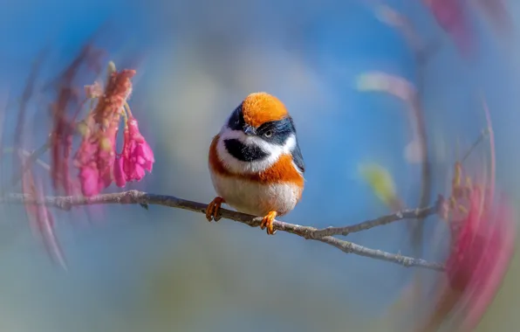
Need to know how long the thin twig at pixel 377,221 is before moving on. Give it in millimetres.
About 55 millimetres
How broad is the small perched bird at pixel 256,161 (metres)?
About 0.043 metres
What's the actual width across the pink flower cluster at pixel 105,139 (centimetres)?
About 2.9 centimetres
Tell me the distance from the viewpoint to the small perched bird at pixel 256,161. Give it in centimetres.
About 36.2 centimetres
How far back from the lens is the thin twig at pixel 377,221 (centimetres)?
About 32.0 centimetres
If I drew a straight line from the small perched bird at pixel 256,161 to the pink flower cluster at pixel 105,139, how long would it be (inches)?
About 2.7 inches
